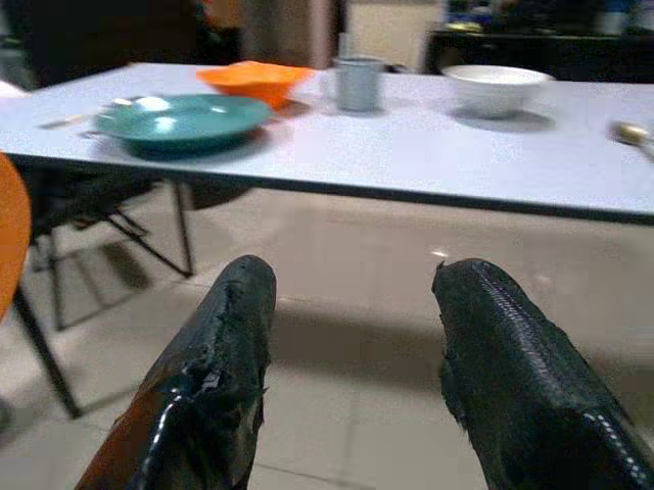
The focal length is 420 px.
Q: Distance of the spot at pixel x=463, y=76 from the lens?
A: 71.0 centimetres
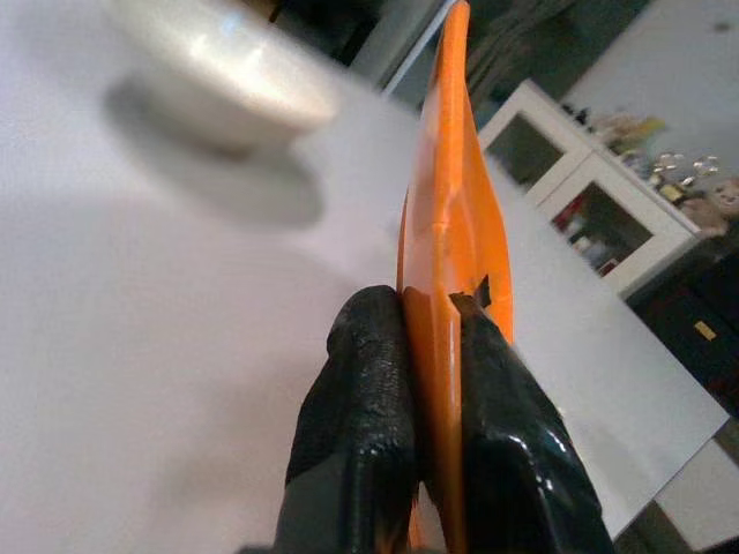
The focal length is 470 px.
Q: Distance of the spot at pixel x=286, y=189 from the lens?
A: 36.3 centimetres
